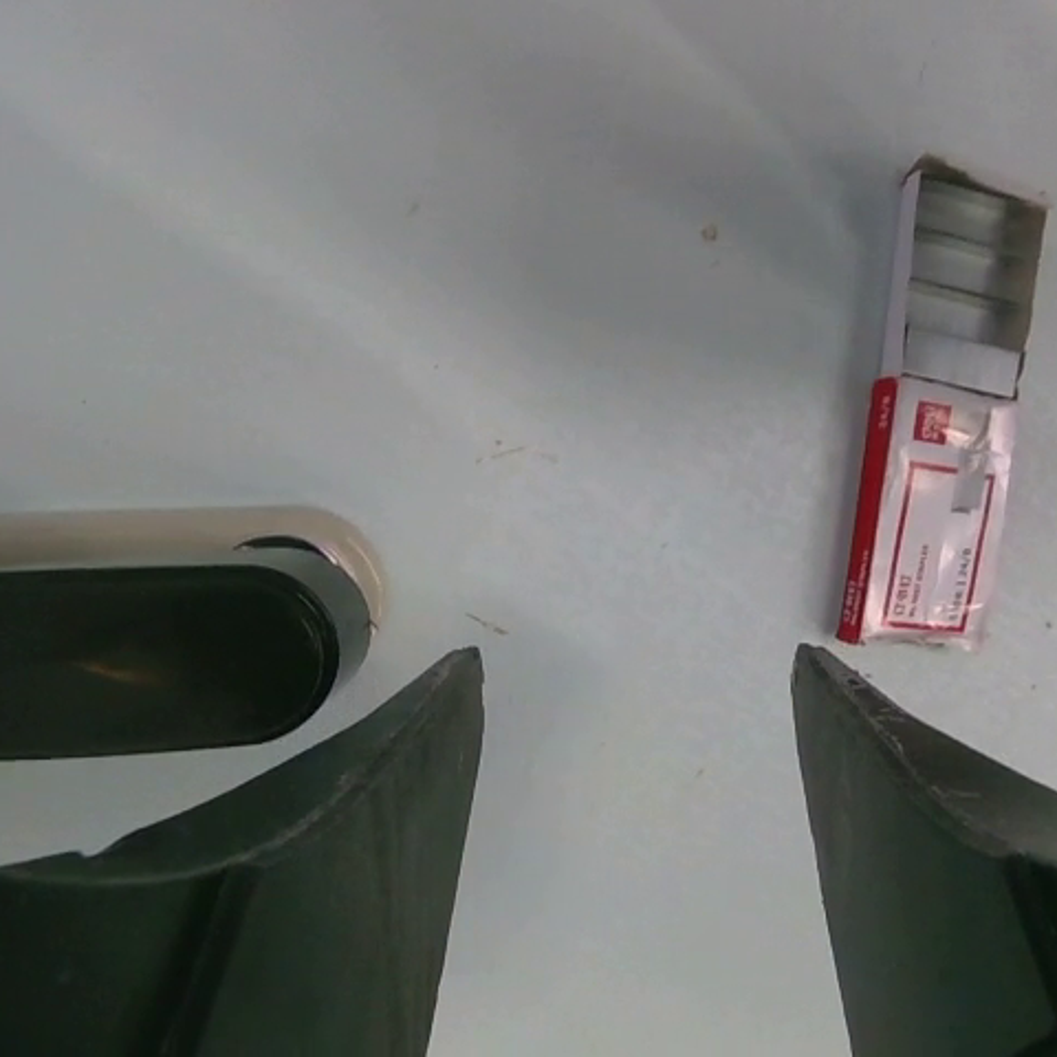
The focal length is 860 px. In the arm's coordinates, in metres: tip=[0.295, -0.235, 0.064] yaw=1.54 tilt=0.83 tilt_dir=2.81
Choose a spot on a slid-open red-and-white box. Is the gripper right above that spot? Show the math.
Slid-open red-and-white box: pixel (930, 507)
Going straight down, the gripper lands at: (574, 589)
Error right in the picture ≈ 0.091 m
Error up in the picture ≈ 0.018 m
Picture right, in the arm's axes = (cos(yaw), sin(yaw)) = (cos(1.54), sin(1.54)) = (0.031, 1.000)
Picture up, in the arm's axes = (-sin(yaw), cos(yaw)) = (-1.000, 0.031)
Move = error right * picture right + error up * picture up = 0.091 * (0.031, 1.000) + 0.018 * (-1.000, 0.031) = (-0.015, 0.092) m
Goal = tip + move = (0.295, -0.235) + (-0.015, 0.092) = (0.280, -0.143) m
Length of the move = sqrt((-0.015)^2 + 0.092^2) = 0.093 m
Lined up (within 0.02 m)? 0.093 >= 0.02, so no
